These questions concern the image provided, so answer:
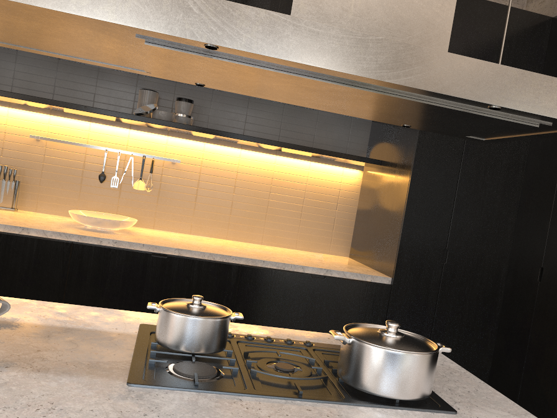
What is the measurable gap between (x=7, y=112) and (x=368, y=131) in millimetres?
2964

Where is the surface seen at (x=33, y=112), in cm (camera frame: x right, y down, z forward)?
(-192, -75, 435)

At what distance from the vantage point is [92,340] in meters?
1.50

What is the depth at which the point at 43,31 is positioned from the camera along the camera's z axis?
4.12 feet

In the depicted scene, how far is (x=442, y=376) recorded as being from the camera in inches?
66.8

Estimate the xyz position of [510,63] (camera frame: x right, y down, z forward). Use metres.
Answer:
(1.68, -1.06, 3.99)

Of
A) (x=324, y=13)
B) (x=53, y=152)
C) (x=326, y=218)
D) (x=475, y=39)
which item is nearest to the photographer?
(x=324, y=13)

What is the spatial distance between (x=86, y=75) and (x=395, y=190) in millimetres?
2590

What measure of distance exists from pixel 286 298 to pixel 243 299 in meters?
0.30

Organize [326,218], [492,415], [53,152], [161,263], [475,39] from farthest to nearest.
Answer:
[326,218], [53,152], [475,39], [161,263], [492,415]

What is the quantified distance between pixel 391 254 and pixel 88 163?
250 centimetres

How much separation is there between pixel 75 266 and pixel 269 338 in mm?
2155

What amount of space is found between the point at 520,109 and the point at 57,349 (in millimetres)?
1253

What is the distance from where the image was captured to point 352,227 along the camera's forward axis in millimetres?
4902

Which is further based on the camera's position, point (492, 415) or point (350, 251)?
point (350, 251)

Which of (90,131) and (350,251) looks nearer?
(90,131)

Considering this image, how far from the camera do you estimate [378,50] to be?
46.0 inches

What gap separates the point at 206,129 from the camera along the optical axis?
4213mm

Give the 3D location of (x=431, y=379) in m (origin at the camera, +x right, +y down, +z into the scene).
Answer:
(0.39, 0.44, 1.41)

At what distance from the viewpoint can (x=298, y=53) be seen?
44.7 inches

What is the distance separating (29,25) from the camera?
1.22 m

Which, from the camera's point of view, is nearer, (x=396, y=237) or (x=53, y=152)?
(x=396, y=237)

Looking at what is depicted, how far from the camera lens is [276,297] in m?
3.77
